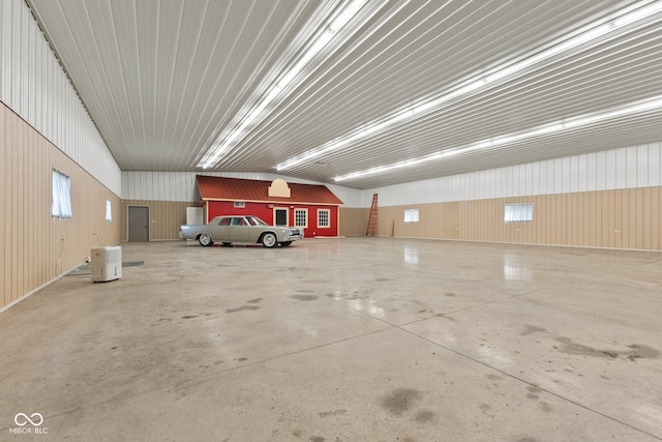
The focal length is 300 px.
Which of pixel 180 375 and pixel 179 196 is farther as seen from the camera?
pixel 179 196

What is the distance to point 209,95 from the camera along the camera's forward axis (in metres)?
8.05

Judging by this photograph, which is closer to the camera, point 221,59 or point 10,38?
point 10,38

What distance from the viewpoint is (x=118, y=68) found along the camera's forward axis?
6.50 meters

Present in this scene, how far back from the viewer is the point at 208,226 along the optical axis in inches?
519

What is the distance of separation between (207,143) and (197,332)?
37.0 feet

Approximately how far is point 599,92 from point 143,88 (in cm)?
1144

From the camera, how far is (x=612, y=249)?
40.6ft

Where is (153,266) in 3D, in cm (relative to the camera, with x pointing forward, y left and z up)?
(743, 439, -113)

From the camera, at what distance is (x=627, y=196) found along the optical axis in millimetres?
12266

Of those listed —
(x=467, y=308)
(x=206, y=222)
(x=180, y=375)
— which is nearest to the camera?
(x=180, y=375)

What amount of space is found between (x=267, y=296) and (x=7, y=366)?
2667 mm

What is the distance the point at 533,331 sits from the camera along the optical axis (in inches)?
120

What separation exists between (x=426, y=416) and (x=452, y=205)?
18.9 m

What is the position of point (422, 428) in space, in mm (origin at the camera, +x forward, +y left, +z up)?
(1600, -488, -1103)

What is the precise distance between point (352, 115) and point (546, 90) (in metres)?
5.12

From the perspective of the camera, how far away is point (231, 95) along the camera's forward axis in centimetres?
807

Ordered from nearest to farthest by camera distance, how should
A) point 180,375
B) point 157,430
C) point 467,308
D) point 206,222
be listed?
point 157,430, point 180,375, point 467,308, point 206,222

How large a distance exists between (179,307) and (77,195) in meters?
5.64

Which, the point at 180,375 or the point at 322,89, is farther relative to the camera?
the point at 322,89

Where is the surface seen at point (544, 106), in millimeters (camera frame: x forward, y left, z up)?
(8445, -6011, 3231)

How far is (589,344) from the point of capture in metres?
2.74

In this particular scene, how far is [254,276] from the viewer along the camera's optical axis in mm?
6062
